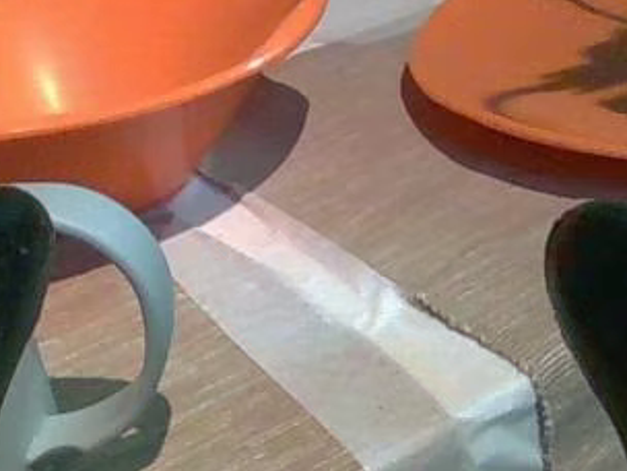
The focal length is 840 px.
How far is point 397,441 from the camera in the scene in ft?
0.60

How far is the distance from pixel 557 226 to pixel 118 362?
0.14 meters

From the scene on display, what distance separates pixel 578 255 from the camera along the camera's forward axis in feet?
0.31

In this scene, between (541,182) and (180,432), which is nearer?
(180,432)

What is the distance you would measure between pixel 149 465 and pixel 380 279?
8.2cm

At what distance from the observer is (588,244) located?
94 mm

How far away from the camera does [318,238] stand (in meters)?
0.25

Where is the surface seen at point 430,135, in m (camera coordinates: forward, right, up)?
(0.299, 0.041, 0.036)

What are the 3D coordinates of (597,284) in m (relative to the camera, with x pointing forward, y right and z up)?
(0.092, 0.030, -0.005)

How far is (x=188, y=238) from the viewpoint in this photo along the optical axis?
25.9 cm

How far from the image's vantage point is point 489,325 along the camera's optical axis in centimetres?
21.0

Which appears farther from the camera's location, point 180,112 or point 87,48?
point 87,48

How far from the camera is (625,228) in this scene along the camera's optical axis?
9.0cm

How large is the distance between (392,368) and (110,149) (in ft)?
0.30

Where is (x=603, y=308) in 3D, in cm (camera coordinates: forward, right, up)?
(9.1, 3.0, -0.7)

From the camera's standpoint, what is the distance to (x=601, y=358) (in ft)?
0.30

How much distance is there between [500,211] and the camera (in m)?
0.25

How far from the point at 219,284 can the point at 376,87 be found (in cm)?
14.2

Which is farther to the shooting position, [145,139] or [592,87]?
[592,87]

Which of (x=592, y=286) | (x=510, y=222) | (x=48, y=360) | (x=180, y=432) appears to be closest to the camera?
(x=592, y=286)

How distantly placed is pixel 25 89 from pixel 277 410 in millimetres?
205

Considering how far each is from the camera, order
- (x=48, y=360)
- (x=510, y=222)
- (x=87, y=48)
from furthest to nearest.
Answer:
(x=87, y=48), (x=510, y=222), (x=48, y=360)
